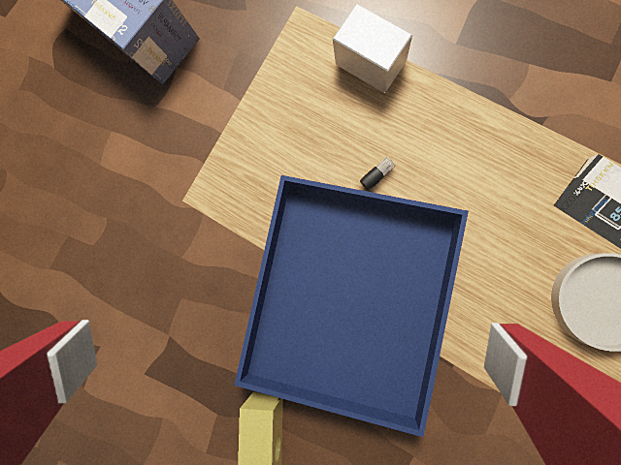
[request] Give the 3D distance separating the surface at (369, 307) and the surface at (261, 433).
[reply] 149 mm
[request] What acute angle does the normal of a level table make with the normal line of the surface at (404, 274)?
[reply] 0 deg
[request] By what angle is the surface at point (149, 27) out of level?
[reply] 90 deg
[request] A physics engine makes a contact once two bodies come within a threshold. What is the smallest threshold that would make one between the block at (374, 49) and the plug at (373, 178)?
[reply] 68 mm
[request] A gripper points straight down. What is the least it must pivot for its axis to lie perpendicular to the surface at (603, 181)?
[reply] 17 deg
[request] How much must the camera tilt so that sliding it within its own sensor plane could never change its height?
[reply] 8 deg
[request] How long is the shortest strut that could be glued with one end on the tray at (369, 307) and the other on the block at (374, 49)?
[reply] 107 mm
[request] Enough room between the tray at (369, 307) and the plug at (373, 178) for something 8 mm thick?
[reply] no
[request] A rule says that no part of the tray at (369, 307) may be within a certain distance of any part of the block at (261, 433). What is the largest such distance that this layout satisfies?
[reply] 6 mm
